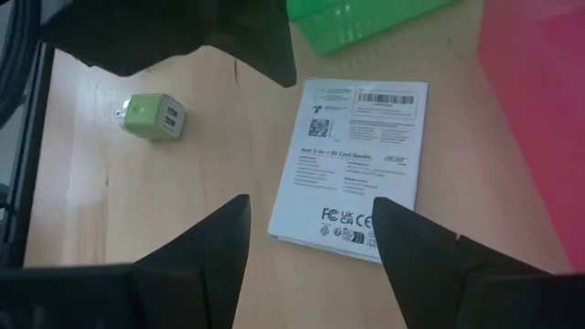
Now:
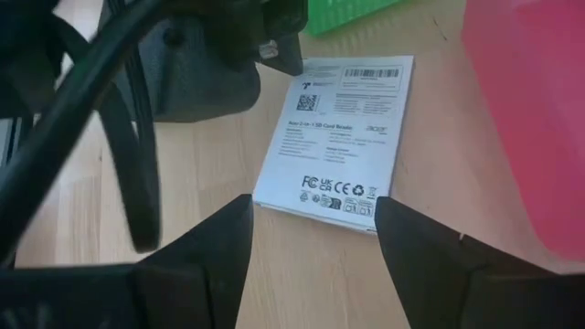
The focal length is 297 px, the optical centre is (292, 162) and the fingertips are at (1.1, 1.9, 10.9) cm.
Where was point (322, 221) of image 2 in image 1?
[344, 256]
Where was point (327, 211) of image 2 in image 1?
[350, 245]
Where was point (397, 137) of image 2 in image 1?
[416, 168]
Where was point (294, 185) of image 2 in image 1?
[313, 217]
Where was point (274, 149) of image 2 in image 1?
[288, 178]
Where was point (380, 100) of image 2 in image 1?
[397, 128]
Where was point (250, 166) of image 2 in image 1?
[265, 195]
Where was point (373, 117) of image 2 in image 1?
[391, 146]
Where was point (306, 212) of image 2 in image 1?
[327, 246]
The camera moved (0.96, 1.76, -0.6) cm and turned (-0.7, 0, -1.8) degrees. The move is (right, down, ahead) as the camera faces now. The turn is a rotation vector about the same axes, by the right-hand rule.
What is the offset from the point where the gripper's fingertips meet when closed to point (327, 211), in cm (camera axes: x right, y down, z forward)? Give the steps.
Same point in image 1: (350, 245)
Lens distortion: small
Corrected for the turn = (350, 245) rotated by (0.7, 0, 1.8) degrees = (347, 243)
Shift in y = 243 − 211 = 32 px
Pixels from centre = 243 − 162 = 81 px
Depth = (focal length × move down − pixels from centre × move ahead) / shift = (297 × 1.76 − 81 × (-0.6)) / 32 = (522.72 − (-48.6)) / 32 = 571.32 / 32 = 17.9 cm
Right of the camera = (x − centre x) × depth / focal length = (327 − 292) × 17.9 / 297 = 2.1 cm
Down from the camera = (y − centre y) × depth / focal length = (211 − 162) × 17.9 / 297 = 3.0 cm
From the fingertips = (right, down, depth) − fingertips = (2.1, 3.0, 17.9) − (1.1, 1.9, 10.9) = (1.0, 1.1, 7.0) cm
If I closed now, would that point be between the fingertips? no
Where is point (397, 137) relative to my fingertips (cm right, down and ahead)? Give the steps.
Same point in image 1: (416, 168)
Lens distortion: small
Corrected for the turn = (416, 168) rotated by (0.7, 0, 1.8) degrees = (416, 168)
Shift in y = 168 − 137 = 31 px
Pixels from centre = 168 − 162 = 6 px
Depth = (focal length × move down − pixels from centre × move ahead) / shift = (297 × 1.76 − 6 × (-0.6)) / 31 = (522.72 − (-3.6)) / 31 = 526.32 / 31 = 17.0 cm
Right of the camera = (x − centre x) × depth / focal length = (397 − 292) × 17.0 / 297 = 6.0 cm
Down from the camera = (y − centre y) × depth / focal length = (137 − 162) × 17.0 / 297 = -1.4 cm
From the fingertips = (right, down, depth) − fingertips = (6.0, -1.4, 17.0) − (1.1, 1.9, 10.9) = (4.9, -3.3, 6.1) cm
If I closed now, would that point be between the fingertips? no
